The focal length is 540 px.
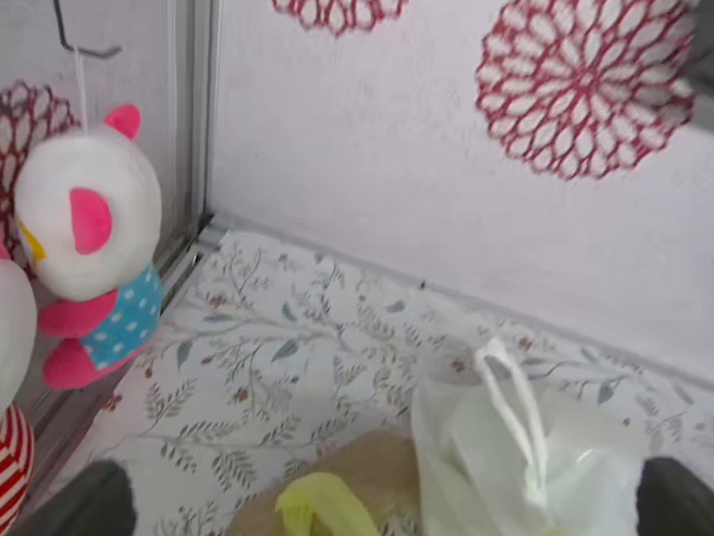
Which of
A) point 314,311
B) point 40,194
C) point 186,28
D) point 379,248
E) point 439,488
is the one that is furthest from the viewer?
point 379,248

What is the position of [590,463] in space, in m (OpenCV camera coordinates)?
(0.149, 0.114, 0.353)

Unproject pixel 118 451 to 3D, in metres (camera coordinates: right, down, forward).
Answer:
(-0.185, 0.130, 0.466)

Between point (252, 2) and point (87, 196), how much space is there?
0.273 m

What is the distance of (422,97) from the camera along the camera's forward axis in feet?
1.726

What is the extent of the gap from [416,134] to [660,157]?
0.807ft

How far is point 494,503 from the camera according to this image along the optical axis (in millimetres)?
386

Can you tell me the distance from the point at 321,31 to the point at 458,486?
1.289ft

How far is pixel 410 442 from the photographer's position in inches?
19.26

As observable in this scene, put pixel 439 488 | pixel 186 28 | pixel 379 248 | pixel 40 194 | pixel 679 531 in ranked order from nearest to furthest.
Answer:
pixel 679 531 < pixel 40 194 < pixel 439 488 < pixel 186 28 < pixel 379 248

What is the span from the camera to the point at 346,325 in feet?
1.932

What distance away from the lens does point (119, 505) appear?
0.330ft

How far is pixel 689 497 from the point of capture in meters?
0.083

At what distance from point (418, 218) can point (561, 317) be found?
0.211 meters

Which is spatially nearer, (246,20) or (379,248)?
(246,20)

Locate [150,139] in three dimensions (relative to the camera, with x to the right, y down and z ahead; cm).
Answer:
(-19.8, -11.9, 52.7)

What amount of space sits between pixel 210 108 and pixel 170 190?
3.79 inches

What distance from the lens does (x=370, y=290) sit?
0.628 metres

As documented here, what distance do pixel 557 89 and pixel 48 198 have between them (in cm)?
42.1

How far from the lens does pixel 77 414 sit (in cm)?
48.2

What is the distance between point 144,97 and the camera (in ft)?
1.608

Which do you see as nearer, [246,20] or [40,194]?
[40,194]

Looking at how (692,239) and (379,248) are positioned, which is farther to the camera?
(379,248)
